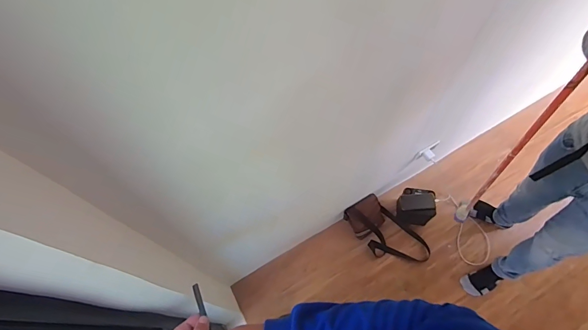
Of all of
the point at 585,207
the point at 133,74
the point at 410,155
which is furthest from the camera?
the point at 410,155

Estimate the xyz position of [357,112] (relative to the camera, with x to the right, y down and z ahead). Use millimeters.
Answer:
(172, -143, 933)

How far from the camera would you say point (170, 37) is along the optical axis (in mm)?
666

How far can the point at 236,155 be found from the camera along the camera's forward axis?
34.97 inches

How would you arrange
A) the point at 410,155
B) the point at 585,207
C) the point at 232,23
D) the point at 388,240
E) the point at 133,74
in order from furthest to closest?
the point at 388,240 > the point at 410,155 > the point at 585,207 > the point at 232,23 > the point at 133,74

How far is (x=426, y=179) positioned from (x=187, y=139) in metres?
1.594

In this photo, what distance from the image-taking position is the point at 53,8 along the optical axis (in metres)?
0.458

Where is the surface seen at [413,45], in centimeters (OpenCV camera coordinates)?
(28.4, -28.4, 81.9)

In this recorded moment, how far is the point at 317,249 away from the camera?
69.81 inches

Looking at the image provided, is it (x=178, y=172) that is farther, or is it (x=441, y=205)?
(x=441, y=205)

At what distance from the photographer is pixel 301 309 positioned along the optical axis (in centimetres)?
35.8

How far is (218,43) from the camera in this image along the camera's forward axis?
0.740 meters

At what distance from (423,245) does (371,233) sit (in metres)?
0.268

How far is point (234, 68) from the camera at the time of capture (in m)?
0.789

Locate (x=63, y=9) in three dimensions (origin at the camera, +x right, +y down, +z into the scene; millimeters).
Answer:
(-318, -214, 474)

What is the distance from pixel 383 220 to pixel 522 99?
1.171m

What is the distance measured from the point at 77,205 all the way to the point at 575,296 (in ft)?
6.871

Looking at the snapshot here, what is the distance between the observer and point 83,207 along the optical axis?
685mm

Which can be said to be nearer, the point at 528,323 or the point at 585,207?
the point at 585,207

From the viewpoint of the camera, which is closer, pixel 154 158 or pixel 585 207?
pixel 154 158

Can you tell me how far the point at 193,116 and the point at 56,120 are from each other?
0.924 ft

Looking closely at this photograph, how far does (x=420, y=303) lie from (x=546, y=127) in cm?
229.8

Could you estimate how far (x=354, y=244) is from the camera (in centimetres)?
176.7
